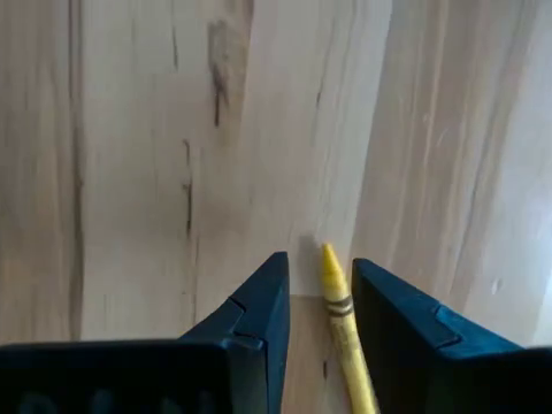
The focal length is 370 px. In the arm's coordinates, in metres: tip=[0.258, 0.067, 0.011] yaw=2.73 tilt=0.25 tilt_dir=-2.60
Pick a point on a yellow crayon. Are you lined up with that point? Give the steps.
Yellow crayon: at (337, 294)
Where the gripper would land: (314, 250)
Error right in the picture ≈ 0.008 m
Error up in the picture ≈ -0.016 m
Picture right, in the arm's axes = (cos(yaw), sin(yaw)) = (cos(2.73), sin(2.73)) = (-0.916, 0.400)
Picture up, in the arm's axes = (-sin(yaw), cos(yaw)) = (-0.400, -0.916)
Move = error right * picture right + error up * picture up = 0.008 * (-0.916, 0.400) + (-0.016) * (-0.400, -0.916) = (-0.001, 0.018) m
Target = tip + move = (0.258, 0.067) + (-0.001, 0.018) = (0.257, 0.085) m
Length of the move = sqrt((-0.001)^2 + 0.018^2) = 0.018 m
Lined up (within 0.02 m)? 0.018 < 0.02, so yes
